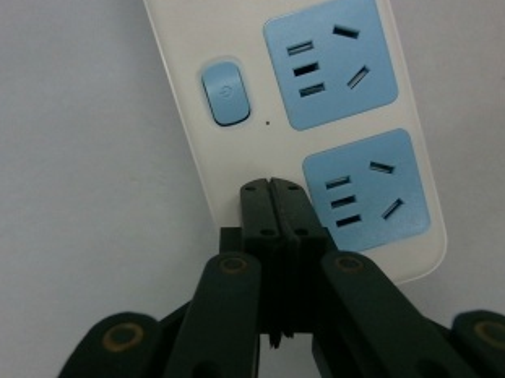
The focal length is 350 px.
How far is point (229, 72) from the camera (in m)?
0.10
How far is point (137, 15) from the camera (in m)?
0.13
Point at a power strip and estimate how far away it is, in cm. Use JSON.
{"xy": [319, 111], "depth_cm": 10.5}
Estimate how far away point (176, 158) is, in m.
0.14
